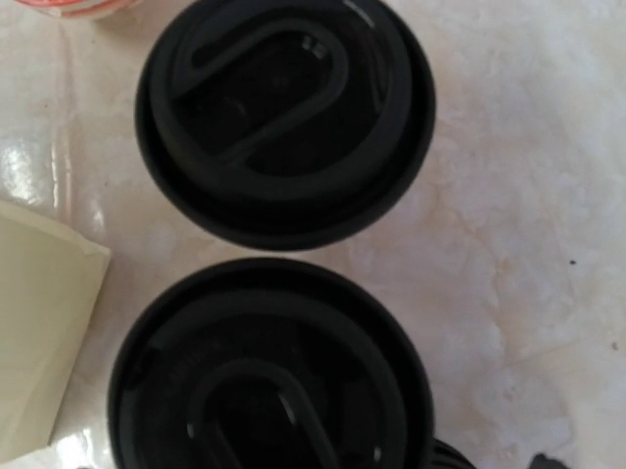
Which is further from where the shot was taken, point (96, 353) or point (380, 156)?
point (96, 353)

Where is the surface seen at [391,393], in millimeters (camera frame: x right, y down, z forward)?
(20, 38, 117)

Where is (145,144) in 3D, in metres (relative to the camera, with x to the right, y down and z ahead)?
(-0.048, -0.027, 0.141)

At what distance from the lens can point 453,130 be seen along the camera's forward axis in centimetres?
25.1

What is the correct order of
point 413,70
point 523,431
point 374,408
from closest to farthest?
point 374,408 < point 413,70 < point 523,431

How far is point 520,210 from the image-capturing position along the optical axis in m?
0.243

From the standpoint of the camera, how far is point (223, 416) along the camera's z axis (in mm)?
117

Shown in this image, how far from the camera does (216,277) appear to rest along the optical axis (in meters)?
0.132

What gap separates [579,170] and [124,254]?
242mm

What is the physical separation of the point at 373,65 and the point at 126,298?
0.176 metres

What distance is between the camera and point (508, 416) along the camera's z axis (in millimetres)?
226

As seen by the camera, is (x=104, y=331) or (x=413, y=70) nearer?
(x=413, y=70)

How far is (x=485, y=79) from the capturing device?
0.837 feet

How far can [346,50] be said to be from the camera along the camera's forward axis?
131mm

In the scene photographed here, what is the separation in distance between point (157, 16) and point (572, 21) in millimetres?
243

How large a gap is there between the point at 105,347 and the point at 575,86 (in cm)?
28.9

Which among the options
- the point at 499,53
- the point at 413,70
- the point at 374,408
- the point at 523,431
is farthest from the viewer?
the point at 499,53

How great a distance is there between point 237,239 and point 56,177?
173 millimetres

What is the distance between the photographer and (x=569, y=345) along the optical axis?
230mm

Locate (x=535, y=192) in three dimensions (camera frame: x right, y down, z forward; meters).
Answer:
(0.117, -0.022, 0.244)

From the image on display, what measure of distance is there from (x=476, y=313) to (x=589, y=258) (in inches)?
2.67

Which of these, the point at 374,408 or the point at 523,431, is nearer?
the point at 374,408

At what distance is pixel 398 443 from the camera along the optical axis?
0.375 feet
